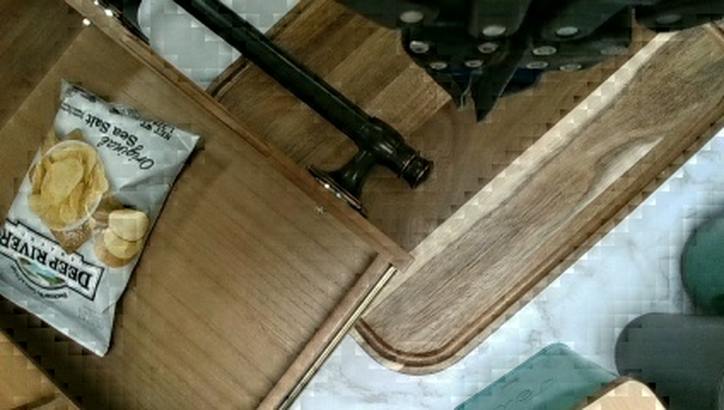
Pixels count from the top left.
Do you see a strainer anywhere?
no
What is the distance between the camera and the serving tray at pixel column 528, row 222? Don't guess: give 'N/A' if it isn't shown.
0.423 metres
